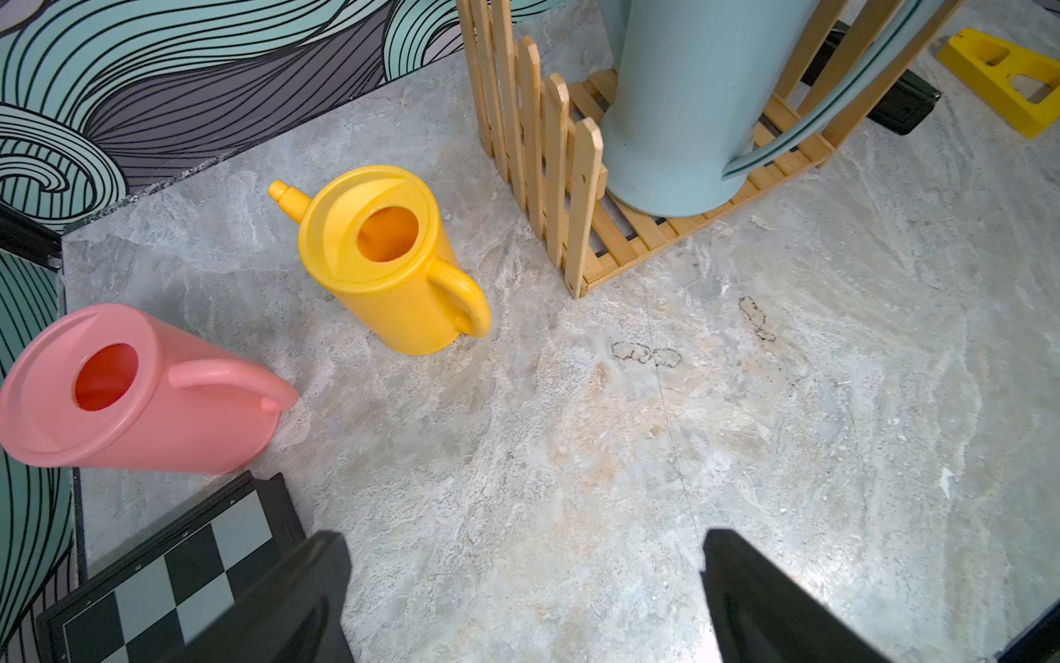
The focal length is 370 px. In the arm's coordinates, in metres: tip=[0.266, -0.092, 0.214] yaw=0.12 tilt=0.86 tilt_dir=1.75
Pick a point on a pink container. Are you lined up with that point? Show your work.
Pink container: at (131, 390)
Spot straight below the gripper: (544, 515)
Error right in the image: about -0.237 m
Error up in the image: about 0.068 m
Image right, in the arm's axes = (cos(yaw), sin(yaw)) = (cos(0.12), sin(0.12)) = (0.993, 0.120)
Image up, in the arm's axes = (-sin(yaw), cos(yaw)) = (-0.120, 0.993)
Move = error right * image right + error up * image up = -0.237 * (0.993, 0.120) + 0.068 * (-0.120, 0.993) = (-0.244, 0.039) m
Goal = tip + move = (0.266, -0.092) + (-0.244, 0.039) = (0.022, -0.053) m
Distance to move = sqrt((-0.244)^2 + 0.039^2) = 0.247 m
Lined up (within 0.02 m)? 0.247 >= 0.02, so no
